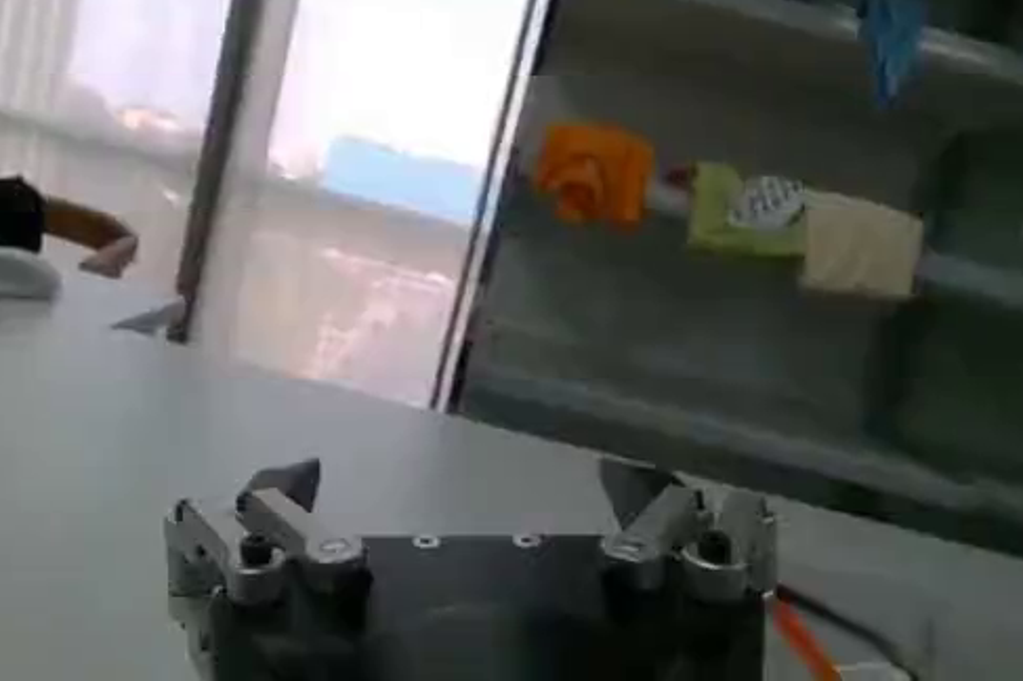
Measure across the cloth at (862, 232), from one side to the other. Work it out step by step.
Actual span ~ 15.3 cm
Opposite edges: (856, 292), (866, 200)
Span in the image = sqrt((866 - 856)**2 + (292 - 200)**2) = 93 px
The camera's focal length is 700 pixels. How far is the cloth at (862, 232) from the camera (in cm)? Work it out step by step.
Distance = focal length * actual span / span in the image = 700 * 15.3 / 93 = 115.2 cm
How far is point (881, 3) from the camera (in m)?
1.14
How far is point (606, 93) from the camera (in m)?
1.51
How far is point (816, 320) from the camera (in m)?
1.52
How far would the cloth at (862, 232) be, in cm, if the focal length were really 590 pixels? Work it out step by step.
Distance = focal length * actual span / span in the image = 590 * 15.3 / 93 = 97.1 cm
